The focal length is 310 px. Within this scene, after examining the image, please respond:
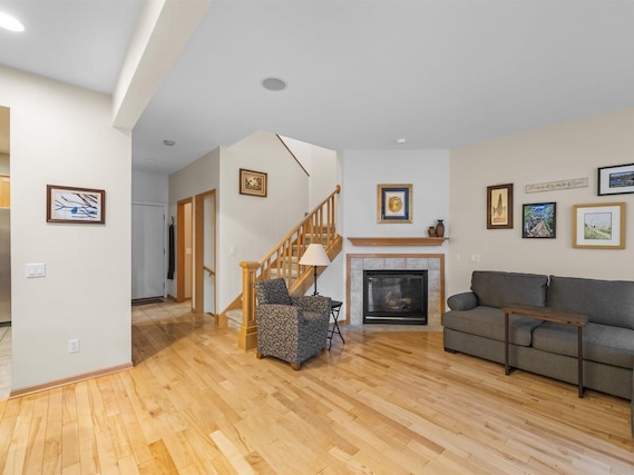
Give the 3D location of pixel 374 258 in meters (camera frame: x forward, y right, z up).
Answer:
(4.55, 0.87, -0.32)

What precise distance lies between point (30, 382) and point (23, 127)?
210 centimetres

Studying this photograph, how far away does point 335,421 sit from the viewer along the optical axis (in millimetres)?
2198

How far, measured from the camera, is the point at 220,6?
1.75 metres

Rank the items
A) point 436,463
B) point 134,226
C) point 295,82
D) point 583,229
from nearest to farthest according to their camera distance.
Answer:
1. point 436,463
2. point 295,82
3. point 583,229
4. point 134,226

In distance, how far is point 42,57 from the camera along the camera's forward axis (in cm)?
235

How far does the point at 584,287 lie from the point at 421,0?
10.4ft

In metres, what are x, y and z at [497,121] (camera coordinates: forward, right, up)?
(3.45, 2.06, 1.32)

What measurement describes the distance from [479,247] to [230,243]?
140 inches

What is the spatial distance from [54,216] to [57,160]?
0.48 m

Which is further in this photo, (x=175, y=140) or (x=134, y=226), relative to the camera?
(x=134, y=226)

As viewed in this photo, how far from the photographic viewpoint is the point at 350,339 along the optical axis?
3.95 metres

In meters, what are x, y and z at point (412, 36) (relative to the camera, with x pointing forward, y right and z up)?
(2.00, 0.63, 1.32)

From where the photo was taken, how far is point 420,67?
7.79 feet

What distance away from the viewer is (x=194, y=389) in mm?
2661

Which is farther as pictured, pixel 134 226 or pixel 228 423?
pixel 134 226

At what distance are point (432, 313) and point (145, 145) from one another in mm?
4787

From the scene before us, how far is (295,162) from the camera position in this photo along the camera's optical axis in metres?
5.55

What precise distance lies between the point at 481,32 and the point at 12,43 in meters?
3.19

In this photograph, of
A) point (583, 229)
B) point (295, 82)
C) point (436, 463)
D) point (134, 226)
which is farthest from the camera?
point (134, 226)

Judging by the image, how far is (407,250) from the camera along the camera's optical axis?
453cm

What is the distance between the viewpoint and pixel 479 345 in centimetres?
326

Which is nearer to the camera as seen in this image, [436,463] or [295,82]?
[436,463]
